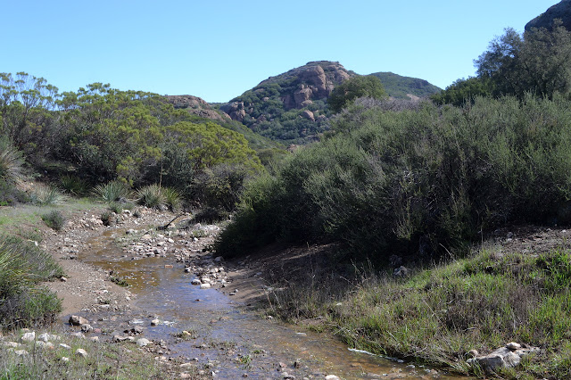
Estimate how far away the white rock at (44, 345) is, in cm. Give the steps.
Edge pixels: (35, 343), (53, 346)
True span ≈ 21.4 cm
Span in pixels = sqrt((53 - 35)^2 + (346 - 343)^2) = 18 px
Focal length ≈ 450 px
Depth = focal length * true span / span in pixels = 450 * 21.4 / 18 = 535.0 cm
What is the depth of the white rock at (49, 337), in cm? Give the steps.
Edge pixels: (38, 336), (59, 340)
True span ≈ 27.3 cm
Span in pixels = sqrt((59 - 38)^2 + (340 - 336)^2) = 21 px
Depth = focal length * true span / span in pixels = 450 * 27.3 / 21 = 585.0 cm
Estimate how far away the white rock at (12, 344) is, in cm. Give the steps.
Edge pixels: (2, 345), (19, 345)
True span ≈ 19.7 cm
Span in pixels = 19 - 2 = 17 px
Depth = focal length * true span / span in pixels = 450 * 19.7 / 17 = 521.5 cm
